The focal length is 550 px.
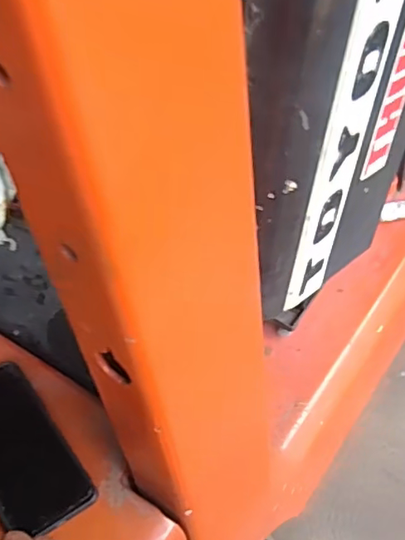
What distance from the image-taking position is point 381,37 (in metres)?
0.458

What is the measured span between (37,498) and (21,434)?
0.207 ft

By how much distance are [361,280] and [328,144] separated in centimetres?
52.8

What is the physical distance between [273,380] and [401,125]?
42.8cm

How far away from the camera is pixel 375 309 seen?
0.944m

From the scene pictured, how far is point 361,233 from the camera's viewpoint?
67.3 cm

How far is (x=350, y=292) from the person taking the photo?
959 millimetres

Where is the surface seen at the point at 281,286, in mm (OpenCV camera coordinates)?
(85, 19, 583)

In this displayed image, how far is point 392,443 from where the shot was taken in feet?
4.350

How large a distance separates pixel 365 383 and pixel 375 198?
425 mm

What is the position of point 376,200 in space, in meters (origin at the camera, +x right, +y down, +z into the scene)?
(0.208, -0.080, 0.659)

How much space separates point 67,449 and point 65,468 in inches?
0.76

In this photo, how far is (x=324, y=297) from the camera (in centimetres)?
95.3

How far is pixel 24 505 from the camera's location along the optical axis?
50.1 cm

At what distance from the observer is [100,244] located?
278 millimetres

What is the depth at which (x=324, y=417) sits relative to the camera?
85.7cm

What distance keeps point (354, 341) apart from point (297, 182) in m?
0.484

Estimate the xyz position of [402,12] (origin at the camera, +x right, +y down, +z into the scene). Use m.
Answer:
(0.164, -0.201, 0.473)
